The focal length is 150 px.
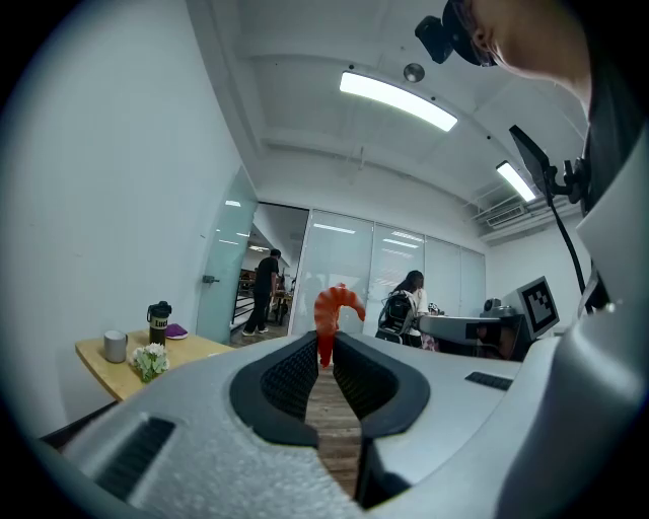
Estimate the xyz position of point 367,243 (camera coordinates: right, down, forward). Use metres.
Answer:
(0.719, -0.223, 2.480)

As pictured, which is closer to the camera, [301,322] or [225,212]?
[225,212]

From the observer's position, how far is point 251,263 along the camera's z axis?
3.961 meters

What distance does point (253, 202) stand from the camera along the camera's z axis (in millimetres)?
2170

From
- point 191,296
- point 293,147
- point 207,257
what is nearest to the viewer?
point 191,296

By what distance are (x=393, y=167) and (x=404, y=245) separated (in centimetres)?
143.2

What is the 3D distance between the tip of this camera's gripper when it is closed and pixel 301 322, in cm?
222.7

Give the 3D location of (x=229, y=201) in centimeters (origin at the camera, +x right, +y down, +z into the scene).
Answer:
(-109.6, -65.2, 156.3)

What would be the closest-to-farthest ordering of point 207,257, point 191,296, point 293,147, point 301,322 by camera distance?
point 191,296 → point 207,257 → point 301,322 → point 293,147

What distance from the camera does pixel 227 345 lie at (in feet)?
6.099

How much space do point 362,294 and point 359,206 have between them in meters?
1.491

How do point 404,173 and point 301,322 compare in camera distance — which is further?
point 404,173

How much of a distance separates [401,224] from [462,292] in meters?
2.110

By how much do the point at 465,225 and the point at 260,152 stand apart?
4749 millimetres

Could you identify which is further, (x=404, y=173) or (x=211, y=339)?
(x=404, y=173)

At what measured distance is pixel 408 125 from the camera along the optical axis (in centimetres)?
168.0

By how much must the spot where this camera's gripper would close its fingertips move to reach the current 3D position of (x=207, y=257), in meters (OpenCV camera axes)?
(-1.220, -0.045, 1.262)

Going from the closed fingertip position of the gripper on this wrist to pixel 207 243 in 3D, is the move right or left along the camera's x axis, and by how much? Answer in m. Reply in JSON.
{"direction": "left", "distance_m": 1.221}

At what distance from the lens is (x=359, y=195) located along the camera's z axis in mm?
2595

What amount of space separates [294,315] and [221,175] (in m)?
1.997

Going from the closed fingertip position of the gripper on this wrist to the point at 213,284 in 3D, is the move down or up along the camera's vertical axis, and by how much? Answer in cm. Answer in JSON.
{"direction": "down", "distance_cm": 24.8}

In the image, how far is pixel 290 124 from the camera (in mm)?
1975

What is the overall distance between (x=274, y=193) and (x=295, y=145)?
35.27 inches

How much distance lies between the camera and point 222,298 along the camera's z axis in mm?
1687

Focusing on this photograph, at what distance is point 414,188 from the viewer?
9.252 feet

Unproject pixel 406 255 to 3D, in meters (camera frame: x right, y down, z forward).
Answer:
(1.462, -0.022, 2.550)

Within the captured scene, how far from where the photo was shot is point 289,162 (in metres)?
2.517
